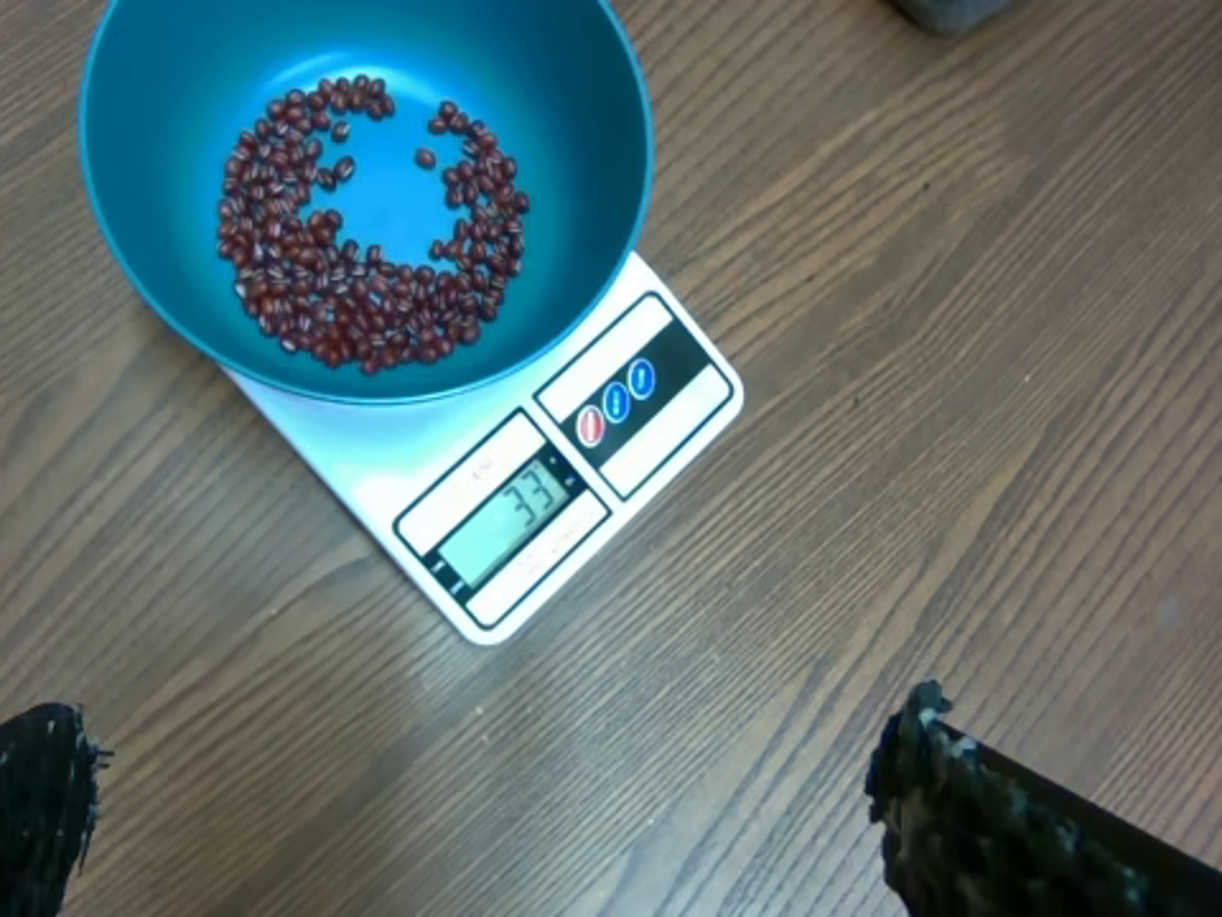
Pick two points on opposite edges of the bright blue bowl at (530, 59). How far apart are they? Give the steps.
Real size: about 15.9 cm
Opposite edges: (92, 201), (647, 201)
Size in pixels = 647 - 92 = 555 px
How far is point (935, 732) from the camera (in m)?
0.088
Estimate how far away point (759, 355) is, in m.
0.357
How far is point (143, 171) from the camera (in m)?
0.259
